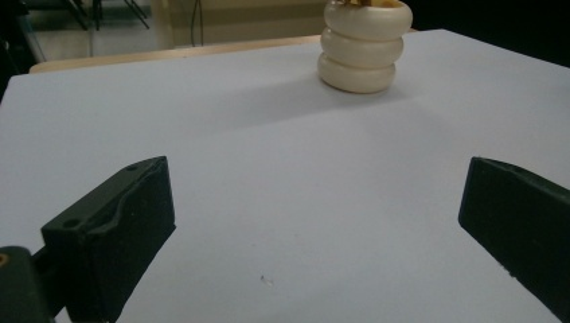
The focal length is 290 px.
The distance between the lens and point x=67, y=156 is nine inches.
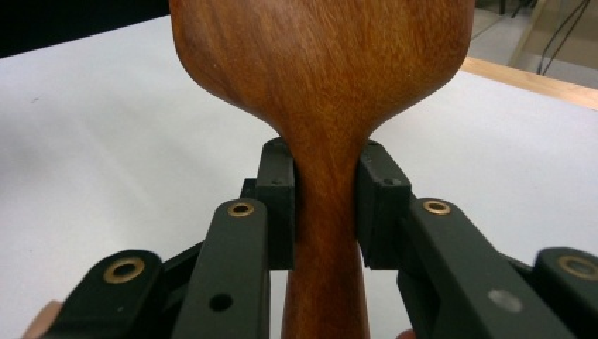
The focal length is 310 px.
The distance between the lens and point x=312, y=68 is three inches.
